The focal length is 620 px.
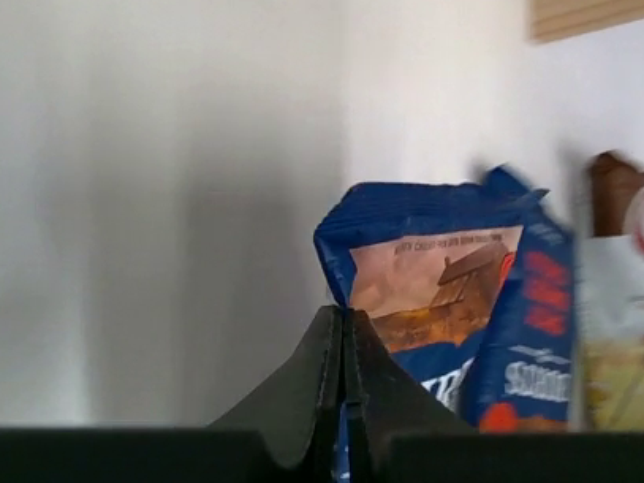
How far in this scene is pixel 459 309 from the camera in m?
0.180

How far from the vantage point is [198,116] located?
237 mm

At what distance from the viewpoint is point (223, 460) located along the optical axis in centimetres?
3.3

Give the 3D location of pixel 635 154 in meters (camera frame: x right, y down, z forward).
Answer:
(0.326, -0.091, 0.623)

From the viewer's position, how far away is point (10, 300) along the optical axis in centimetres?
18.6

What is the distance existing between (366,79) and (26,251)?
0.185 m

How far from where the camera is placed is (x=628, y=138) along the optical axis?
60.8cm

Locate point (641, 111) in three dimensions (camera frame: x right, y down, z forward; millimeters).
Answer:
(346, -141, 648)

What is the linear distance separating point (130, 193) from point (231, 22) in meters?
0.085

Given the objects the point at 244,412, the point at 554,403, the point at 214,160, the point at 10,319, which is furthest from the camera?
the point at 554,403

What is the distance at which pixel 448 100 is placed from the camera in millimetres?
364

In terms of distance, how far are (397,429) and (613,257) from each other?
1.429 feet

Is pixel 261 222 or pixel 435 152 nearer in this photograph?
pixel 261 222

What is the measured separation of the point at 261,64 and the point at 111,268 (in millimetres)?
108

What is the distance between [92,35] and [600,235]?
391mm

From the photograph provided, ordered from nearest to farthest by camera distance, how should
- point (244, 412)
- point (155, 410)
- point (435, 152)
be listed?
point (244, 412) → point (155, 410) → point (435, 152)

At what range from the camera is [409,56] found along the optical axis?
338 mm

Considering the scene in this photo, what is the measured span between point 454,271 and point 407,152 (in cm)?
16.8

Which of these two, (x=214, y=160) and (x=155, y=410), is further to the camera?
(x=214, y=160)

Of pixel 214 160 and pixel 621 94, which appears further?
pixel 621 94

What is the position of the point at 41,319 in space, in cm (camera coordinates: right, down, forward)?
(-8.5, 2.4, 19.2)

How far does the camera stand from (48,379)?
0.631 ft

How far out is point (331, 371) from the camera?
0.103 meters
